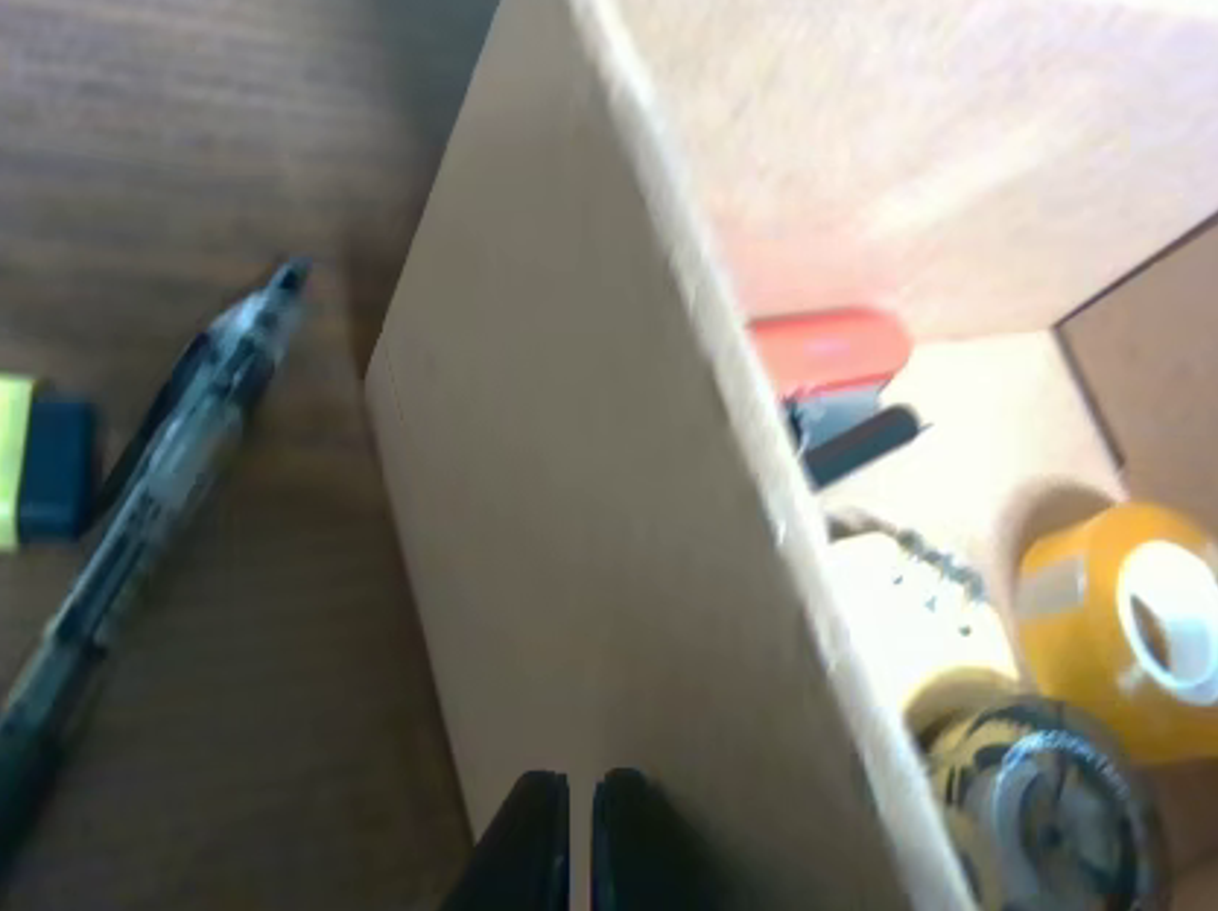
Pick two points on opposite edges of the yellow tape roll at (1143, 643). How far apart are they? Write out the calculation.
Physical size ≈ 5.1 cm
Edge pixels: (1089, 521), (1192, 757)
Size in the image = √((1192 - 1089)² + (757 - 521)²) = 257 px
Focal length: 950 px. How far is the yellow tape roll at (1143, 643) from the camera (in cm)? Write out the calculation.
Depth = focal length · physical size / size in the image = 950 · 5.1 / 257 = 18.9 cm
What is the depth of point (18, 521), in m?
0.132
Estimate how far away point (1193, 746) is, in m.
0.191
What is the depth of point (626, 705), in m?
0.096
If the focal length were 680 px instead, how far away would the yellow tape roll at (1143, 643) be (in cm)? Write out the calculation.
Depth = focal length · physical size / size in the image = 680 · 5.1 / 257 = 13.5 cm
